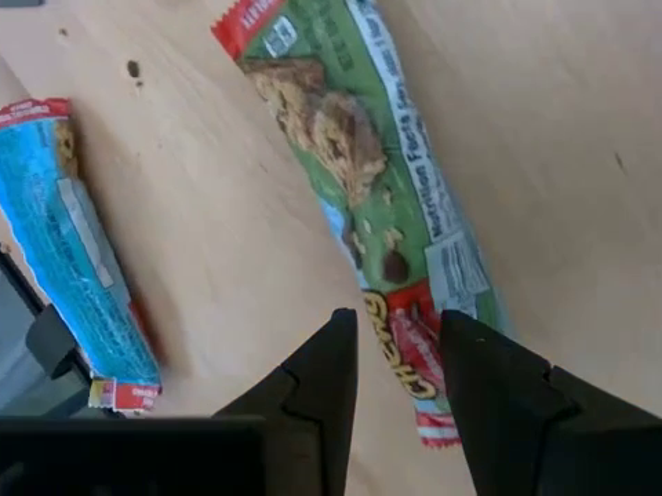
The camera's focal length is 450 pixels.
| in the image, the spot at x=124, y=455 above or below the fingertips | below |
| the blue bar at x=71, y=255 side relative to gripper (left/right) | left |
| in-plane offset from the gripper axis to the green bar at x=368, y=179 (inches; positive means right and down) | -0.3, -1.4 |
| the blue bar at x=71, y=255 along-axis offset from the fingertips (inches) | 2.7 |
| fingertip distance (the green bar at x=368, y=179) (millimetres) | 36 |
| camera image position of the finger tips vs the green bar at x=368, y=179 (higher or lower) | lower |
